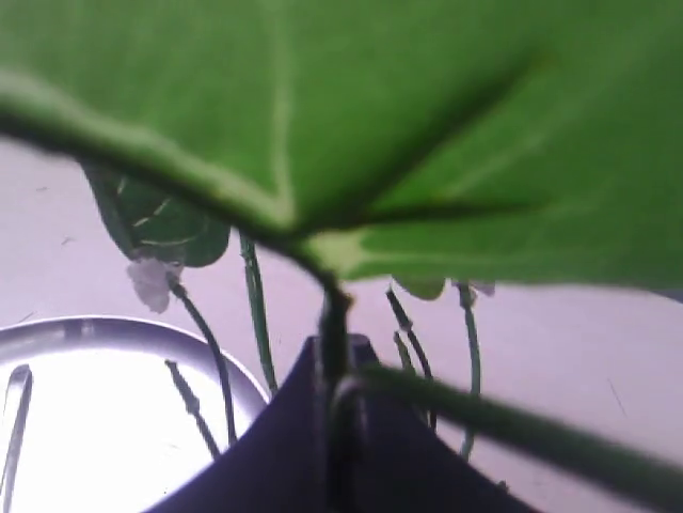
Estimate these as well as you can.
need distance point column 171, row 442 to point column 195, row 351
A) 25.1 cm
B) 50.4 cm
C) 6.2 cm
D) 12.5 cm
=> C) 6.2 cm
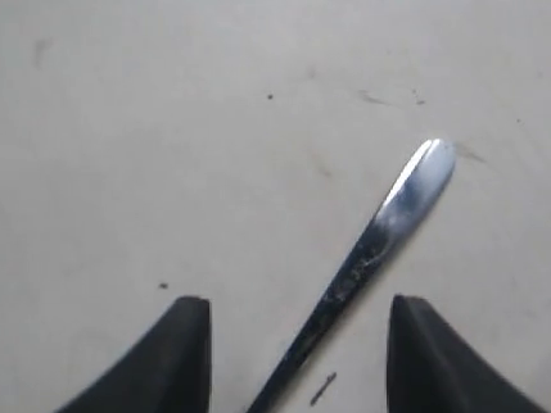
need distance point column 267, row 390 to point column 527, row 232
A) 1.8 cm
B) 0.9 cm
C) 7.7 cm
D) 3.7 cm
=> C) 7.7 cm
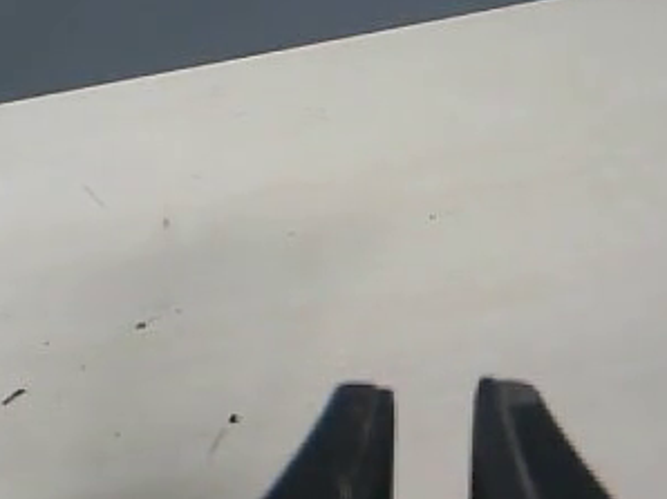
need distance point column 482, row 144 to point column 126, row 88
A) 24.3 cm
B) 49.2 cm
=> A) 24.3 cm
